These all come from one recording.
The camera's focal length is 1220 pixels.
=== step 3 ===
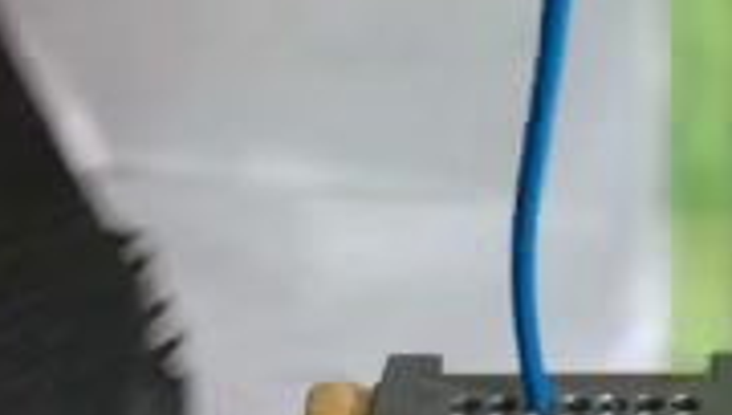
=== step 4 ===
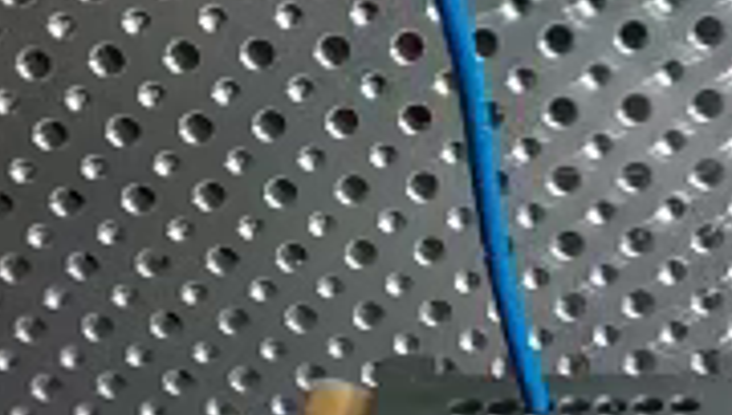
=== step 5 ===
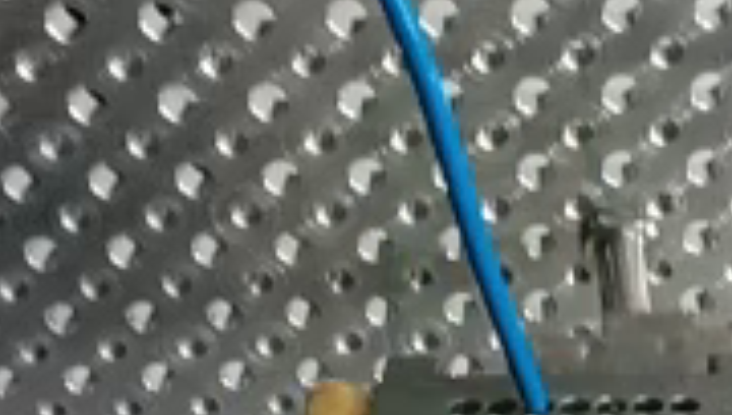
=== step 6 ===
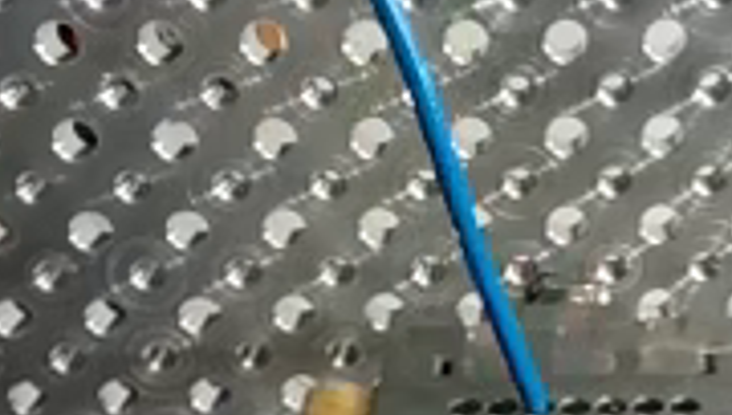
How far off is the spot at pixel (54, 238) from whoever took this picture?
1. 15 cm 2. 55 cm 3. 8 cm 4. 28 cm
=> 4
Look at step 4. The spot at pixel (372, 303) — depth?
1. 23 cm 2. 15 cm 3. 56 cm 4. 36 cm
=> 4
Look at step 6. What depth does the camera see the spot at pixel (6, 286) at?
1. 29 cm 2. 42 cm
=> 1
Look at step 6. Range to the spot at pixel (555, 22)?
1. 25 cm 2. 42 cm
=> 1
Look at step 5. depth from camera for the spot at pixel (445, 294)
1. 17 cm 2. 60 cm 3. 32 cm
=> 3
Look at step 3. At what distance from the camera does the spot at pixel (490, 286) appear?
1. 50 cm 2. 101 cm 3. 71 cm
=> 1
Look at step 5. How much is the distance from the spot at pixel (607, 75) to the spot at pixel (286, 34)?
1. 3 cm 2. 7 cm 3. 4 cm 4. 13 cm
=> 2
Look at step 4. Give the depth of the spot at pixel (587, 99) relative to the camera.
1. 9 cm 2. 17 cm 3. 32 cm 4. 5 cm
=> 3
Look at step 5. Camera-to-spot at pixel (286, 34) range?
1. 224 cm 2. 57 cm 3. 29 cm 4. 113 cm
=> 3
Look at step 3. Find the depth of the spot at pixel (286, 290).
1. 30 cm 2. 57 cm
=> 2
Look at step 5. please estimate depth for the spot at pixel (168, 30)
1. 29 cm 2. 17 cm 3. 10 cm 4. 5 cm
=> 1
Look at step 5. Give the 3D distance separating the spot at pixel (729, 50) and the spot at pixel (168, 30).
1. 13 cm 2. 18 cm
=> 1
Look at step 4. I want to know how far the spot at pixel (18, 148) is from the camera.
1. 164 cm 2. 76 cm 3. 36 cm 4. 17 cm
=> 3
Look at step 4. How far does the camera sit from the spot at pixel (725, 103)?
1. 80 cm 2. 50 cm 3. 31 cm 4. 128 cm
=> 3
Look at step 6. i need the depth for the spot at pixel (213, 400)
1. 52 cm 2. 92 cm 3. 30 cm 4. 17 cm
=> 3
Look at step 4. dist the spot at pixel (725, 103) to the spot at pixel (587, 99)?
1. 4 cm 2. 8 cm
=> 1
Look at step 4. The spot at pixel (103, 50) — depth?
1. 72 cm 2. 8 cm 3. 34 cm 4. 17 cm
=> 3
